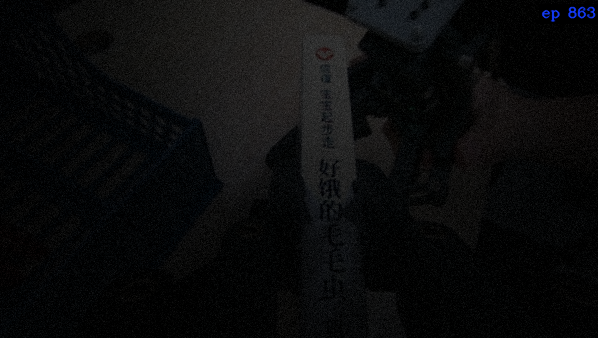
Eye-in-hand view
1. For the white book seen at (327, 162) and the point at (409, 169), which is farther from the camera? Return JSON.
{"value": "point at (409, 169)"}
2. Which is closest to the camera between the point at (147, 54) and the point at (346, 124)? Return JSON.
{"value": "point at (346, 124)"}
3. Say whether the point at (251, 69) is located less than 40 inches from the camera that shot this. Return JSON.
{"value": true}
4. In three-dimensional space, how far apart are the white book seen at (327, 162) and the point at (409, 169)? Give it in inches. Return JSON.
{"value_in": 3.7}
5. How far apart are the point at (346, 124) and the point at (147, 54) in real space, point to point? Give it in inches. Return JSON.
{"value_in": 14.8}
